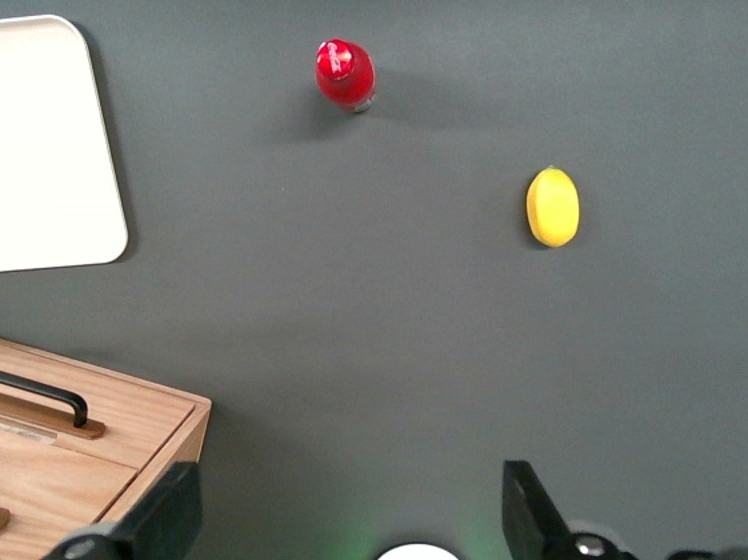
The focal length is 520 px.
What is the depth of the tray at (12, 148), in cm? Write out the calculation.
Physical size ≈ 27.0 cm
Edges: (18, 17), (38, 268)
Apparent size = sqrt((38 - 18)^2 + (268 - 17)^2) = 252 px
Depth = focal length * physical size / apparent size = 520 * 27.0 / 252 = 55.7 cm
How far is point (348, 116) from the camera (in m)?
0.55
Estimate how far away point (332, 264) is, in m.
0.59
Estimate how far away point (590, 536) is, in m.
0.10
